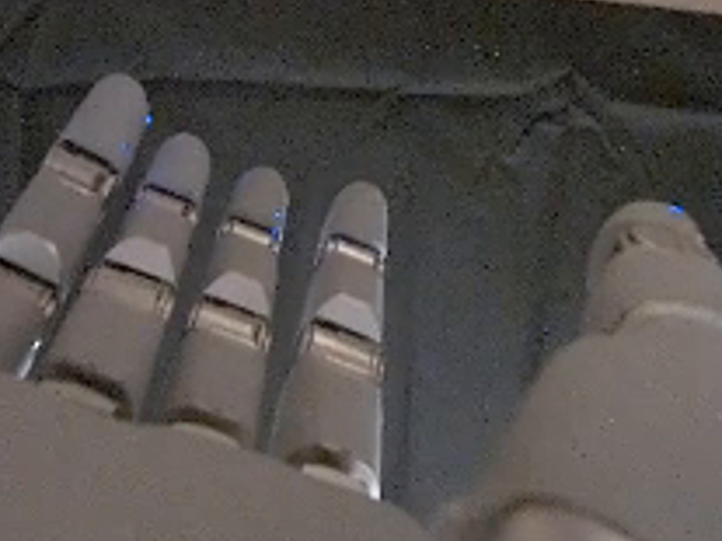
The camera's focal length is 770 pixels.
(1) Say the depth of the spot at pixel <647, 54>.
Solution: 583mm.
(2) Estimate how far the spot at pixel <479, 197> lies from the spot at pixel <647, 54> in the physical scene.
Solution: 150mm.
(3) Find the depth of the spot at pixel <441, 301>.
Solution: 587mm.
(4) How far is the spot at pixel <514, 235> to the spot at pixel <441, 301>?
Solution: 70mm.
